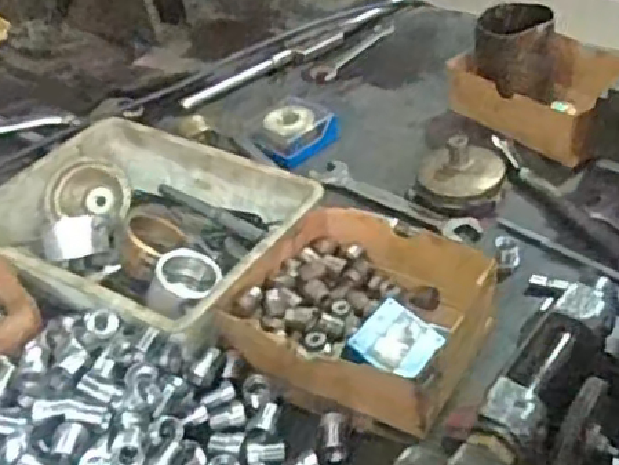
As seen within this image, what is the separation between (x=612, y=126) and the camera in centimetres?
65.1

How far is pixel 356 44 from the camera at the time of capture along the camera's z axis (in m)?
0.967

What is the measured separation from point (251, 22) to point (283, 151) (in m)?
0.398

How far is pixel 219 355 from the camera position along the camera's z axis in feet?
1.872

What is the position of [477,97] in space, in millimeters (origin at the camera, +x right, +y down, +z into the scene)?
(164, -131, 773)

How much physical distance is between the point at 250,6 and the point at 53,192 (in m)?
0.511

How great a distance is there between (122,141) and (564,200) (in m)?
0.395

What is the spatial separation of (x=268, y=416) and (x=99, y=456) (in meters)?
0.105

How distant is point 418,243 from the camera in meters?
0.614

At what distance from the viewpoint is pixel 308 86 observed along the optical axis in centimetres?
90.9

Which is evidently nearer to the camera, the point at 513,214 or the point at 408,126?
the point at 513,214

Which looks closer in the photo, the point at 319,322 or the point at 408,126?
the point at 319,322

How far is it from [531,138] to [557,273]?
0.164 m

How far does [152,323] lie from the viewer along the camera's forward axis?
1.811 ft

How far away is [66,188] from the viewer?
713mm

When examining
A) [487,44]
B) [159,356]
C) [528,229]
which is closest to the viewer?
[159,356]

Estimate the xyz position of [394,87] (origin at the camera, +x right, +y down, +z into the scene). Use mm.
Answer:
(96, -162, 893)

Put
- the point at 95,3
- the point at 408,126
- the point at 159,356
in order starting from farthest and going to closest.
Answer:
the point at 95,3
the point at 408,126
the point at 159,356

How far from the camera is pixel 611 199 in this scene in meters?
0.679

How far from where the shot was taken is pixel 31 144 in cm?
85.8

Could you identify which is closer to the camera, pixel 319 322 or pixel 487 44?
pixel 319 322

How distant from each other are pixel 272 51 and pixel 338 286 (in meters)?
0.422

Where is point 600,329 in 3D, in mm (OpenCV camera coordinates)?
(129, 42, 359)
